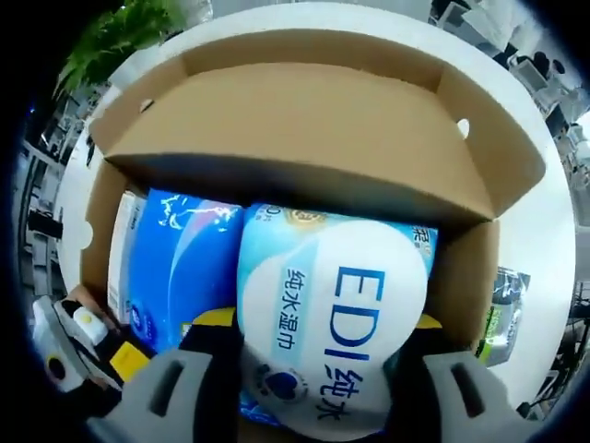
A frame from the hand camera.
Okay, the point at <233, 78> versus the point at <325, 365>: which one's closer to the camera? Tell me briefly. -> The point at <325, 365> is the nearer one.
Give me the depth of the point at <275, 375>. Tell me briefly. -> 68mm from the camera.
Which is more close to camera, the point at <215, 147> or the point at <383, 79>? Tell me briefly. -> That would be the point at <215, 147>.
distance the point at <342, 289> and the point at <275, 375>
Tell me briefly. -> Straight line: 51mm.
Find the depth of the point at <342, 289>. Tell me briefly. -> The camera is 70mm from the point at <342, 289>.
